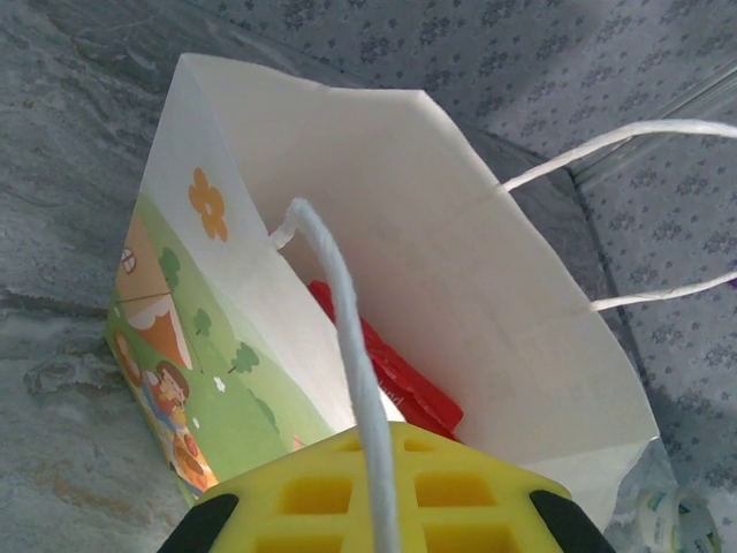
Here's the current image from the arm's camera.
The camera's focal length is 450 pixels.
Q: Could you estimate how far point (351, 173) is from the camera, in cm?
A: 23.8 cm
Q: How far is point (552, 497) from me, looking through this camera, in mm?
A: 61 mm
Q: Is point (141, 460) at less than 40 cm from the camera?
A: Yes
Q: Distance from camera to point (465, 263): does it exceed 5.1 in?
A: Yes
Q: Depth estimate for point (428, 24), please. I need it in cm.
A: 60.8 cm
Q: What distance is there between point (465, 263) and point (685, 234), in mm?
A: 724 mm
